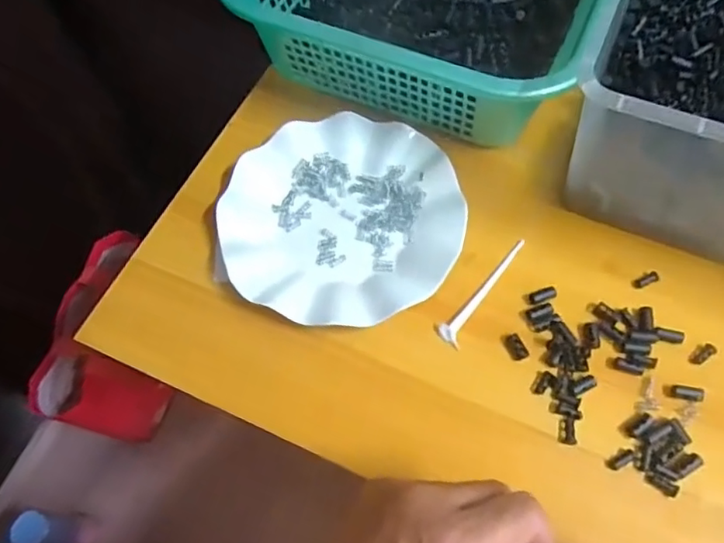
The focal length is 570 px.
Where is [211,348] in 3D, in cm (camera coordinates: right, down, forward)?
(-11.3, 5.8, 42.9)

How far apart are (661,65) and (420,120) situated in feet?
0.674

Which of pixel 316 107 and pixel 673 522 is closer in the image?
pixel 673 522

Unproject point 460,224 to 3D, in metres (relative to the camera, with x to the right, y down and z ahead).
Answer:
(0.074, -0.035, 0.433)

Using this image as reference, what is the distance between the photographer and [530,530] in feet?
0.880

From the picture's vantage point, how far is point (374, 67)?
1.456 ft

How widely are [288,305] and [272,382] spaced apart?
0.194 ft

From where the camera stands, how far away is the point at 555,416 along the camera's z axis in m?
0.384

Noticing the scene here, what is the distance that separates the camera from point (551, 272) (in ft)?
1.412

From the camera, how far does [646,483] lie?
364mm

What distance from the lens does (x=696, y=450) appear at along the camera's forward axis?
369 millimetres

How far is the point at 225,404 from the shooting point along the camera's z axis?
1.379ft

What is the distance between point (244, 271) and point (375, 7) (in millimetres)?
288

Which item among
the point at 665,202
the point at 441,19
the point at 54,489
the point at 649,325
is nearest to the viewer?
the point at 649,325

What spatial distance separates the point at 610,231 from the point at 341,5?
323mm

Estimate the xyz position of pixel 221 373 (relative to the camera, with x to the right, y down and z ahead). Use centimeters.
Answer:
(-10.4, 7.5, 42.5)

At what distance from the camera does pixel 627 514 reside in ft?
1.180

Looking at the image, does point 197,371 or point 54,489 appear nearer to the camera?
point 197,371

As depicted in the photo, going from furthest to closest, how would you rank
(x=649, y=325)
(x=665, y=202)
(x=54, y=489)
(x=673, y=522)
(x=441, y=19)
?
1. (x=54, y=489)
2. (x=441, y=19)
3. (x=665, y=202)
4. (x=649, y=325)
5. (x=673, y=522)

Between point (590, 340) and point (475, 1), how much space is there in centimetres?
30.6

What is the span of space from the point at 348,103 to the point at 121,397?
1.511 feet

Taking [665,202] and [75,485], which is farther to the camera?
[75,485]

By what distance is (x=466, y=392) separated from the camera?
1.306 feet
